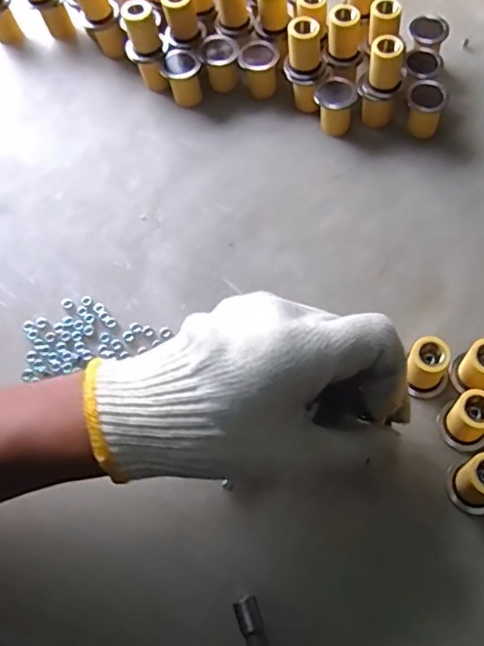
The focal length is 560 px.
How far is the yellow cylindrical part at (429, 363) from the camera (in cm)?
32.7
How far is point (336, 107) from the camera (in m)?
0.405
